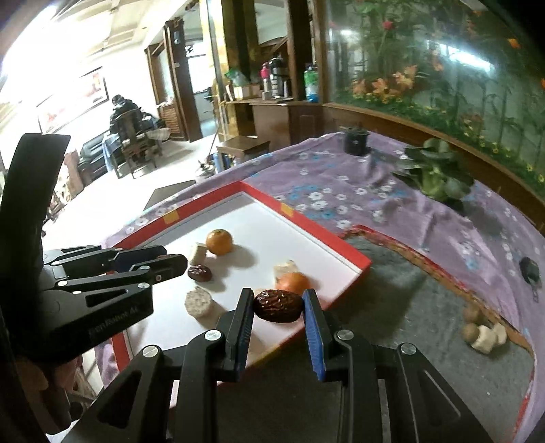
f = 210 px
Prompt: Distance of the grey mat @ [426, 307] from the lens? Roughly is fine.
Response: It's about 18 centimetres away.

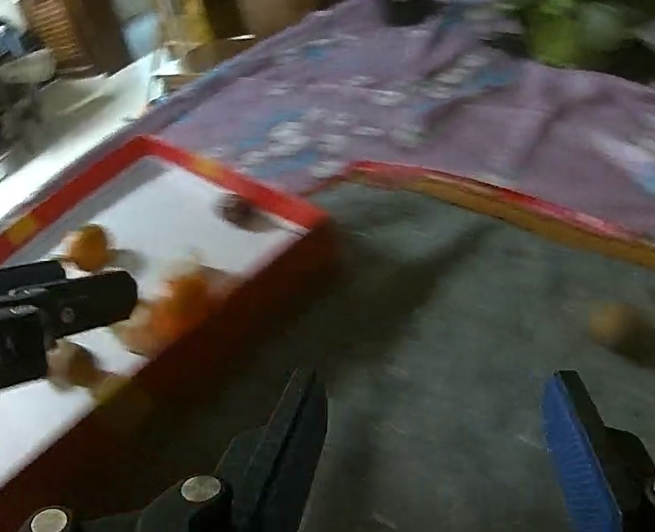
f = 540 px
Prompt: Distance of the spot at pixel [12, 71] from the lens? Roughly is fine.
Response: It's about 266 centimetres away.

